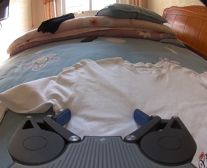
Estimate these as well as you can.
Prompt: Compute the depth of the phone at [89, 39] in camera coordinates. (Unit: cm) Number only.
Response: 63.0

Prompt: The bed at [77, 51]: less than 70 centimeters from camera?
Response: Yes.

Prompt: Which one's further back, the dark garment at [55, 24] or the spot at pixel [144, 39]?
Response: spot at pixel [144, 39]

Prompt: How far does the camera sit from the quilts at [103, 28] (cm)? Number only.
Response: 70.7

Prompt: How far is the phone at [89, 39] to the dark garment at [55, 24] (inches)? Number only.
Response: 13.2

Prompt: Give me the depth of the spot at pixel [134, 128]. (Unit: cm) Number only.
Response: 12.2

